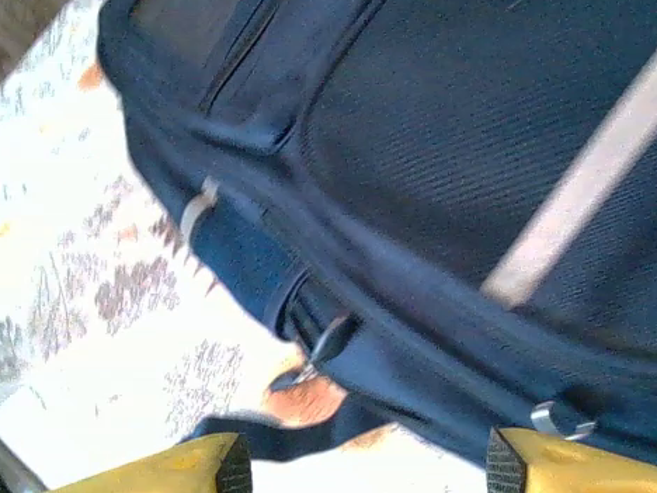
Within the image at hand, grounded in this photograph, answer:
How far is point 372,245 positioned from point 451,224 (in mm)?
25

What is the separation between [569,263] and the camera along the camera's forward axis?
0.131 metres

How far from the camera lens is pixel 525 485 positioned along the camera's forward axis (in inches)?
2.90

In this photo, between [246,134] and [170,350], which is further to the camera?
[170,350]

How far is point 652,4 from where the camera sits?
0.492 ft

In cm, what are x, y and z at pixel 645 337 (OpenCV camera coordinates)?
(7.2, 2.1, 12.0)

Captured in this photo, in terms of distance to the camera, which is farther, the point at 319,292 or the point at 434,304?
the point at 319,292

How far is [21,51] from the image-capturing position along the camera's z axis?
25.73 inches

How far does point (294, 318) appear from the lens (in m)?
0.237

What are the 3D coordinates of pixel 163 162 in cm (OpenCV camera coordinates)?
(-9.0, -4.6, 30.6)

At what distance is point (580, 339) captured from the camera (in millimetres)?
125

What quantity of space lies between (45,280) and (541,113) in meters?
0.374

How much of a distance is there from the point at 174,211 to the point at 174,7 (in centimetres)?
10.2

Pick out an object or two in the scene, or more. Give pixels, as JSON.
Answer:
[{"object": "loose strap", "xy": [246, 434]}]

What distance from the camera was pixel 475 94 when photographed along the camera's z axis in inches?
6.40

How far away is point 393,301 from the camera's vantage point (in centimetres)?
17.6

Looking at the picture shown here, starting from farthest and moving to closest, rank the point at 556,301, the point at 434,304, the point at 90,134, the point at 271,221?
the point at 90,134, the point at 271,221, the point at 434,304, the point at 556,301

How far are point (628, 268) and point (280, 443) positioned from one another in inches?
7.41
